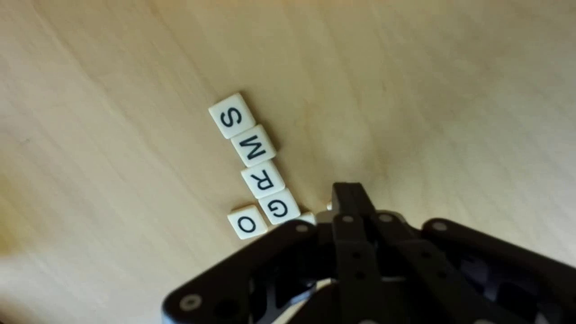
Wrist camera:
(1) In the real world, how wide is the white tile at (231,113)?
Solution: The white tile at (231,113): about 18 millimetres.
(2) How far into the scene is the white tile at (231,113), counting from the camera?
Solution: Roughly 165 millimetres.
